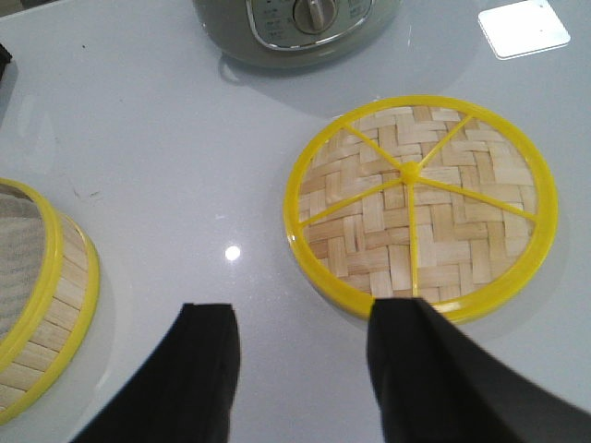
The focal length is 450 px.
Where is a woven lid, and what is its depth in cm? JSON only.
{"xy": [420, 208], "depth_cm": 35.5}
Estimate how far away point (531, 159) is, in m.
0.377
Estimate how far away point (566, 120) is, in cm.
41.5
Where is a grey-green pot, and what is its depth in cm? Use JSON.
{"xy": [295, 23], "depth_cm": 43.6}
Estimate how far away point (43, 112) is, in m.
0.576
